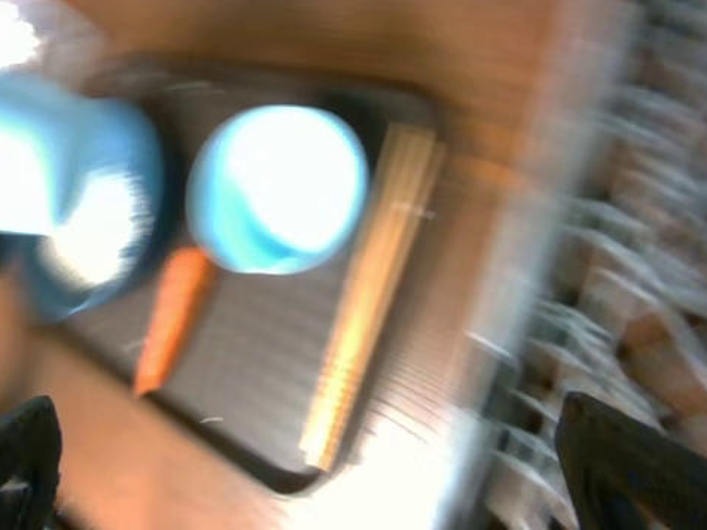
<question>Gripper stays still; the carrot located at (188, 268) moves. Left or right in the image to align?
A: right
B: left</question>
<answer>A</answer>
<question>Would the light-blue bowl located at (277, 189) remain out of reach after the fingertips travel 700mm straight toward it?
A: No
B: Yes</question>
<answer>A</answer>
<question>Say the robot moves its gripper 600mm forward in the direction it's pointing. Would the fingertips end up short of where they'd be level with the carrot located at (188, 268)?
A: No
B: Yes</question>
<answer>A</answer>
